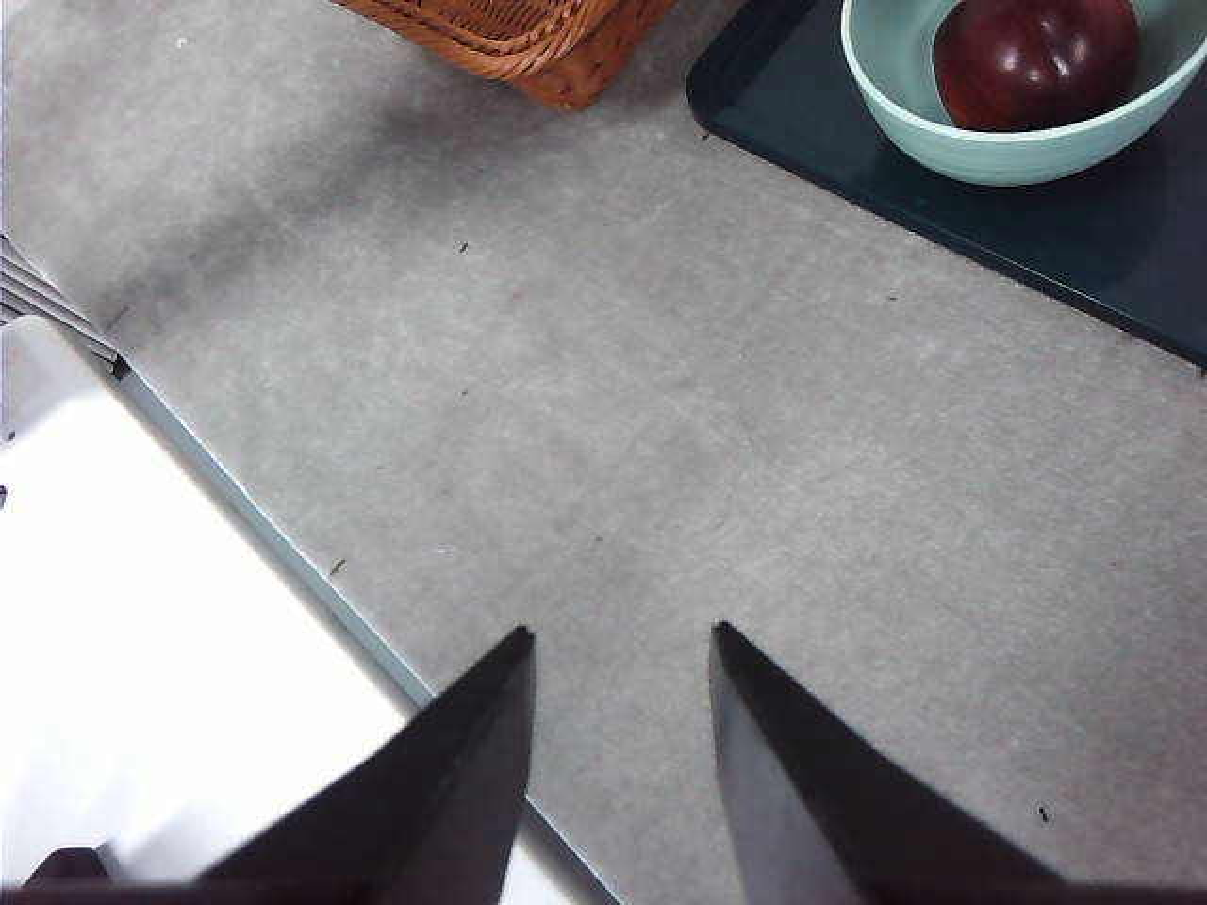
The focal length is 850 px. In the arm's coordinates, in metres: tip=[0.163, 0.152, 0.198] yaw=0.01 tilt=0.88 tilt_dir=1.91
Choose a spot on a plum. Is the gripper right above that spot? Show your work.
Plum: pixel (1038, 57)
Where the gripper would land: (815, 768)
Gap right in the image ≈ 0.100 m
Gap up in the image ≈ 0.208 m
Image right, in the arm's axes = (cos(yaw), sin(yaw)) = (cos(0.01), sin(0.01)) = (1.000, 0.010)
Image up, in the arm's axes = (-sin(yaw), cos(yaw)) = (-0.010, 1.000)
Move = gap right · image right + gap up · image up = 0.100 · (1.000, 0.010) + 0.208 · (-0.010, 1.000) = (0.098, 0.209) m
Target = tip + move = (0.163, 0.152) + (0.098, 0.209) = (0.261, 0.361) m
Length of the move = √(0.098² + 0.209²) = 0.231 m
Lined up (within 0.02 m)? 0.231 ≥ 0.02, so no
